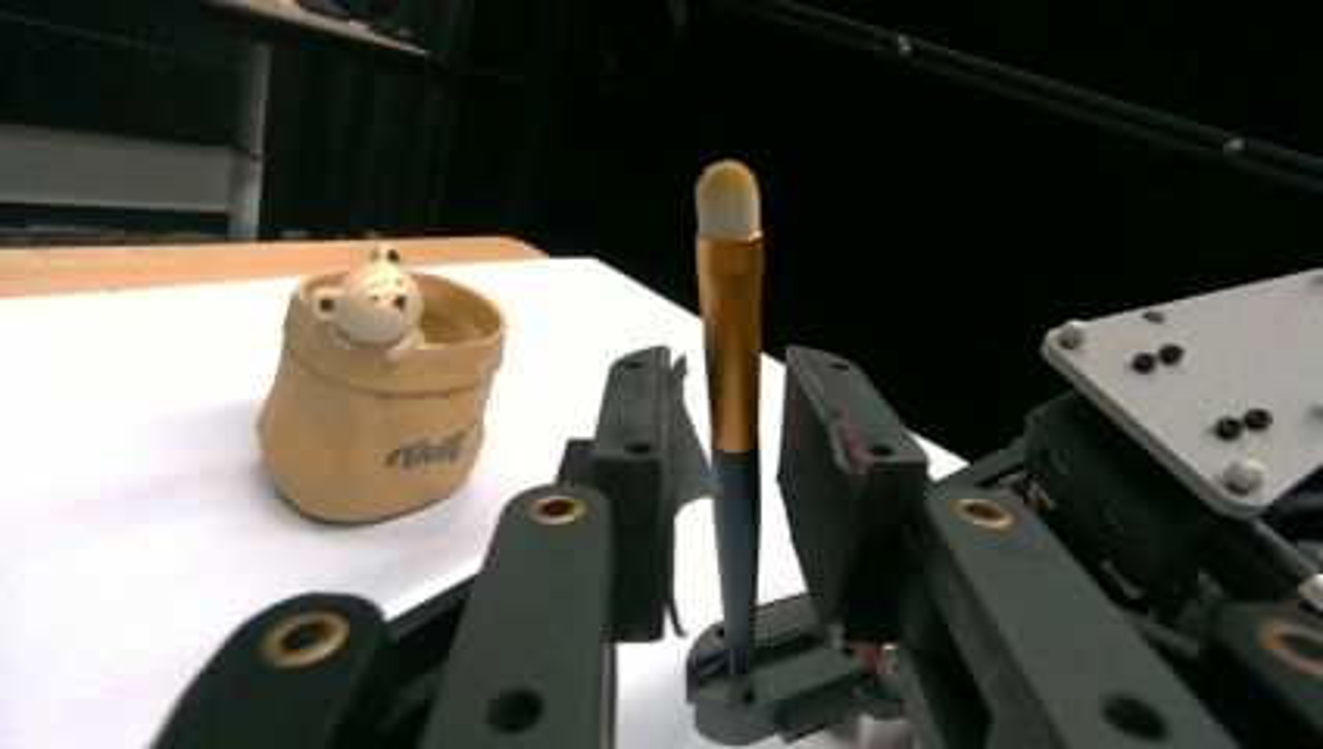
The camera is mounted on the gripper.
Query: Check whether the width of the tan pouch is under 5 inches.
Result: yes
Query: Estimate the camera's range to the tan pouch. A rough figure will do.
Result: 9 inches
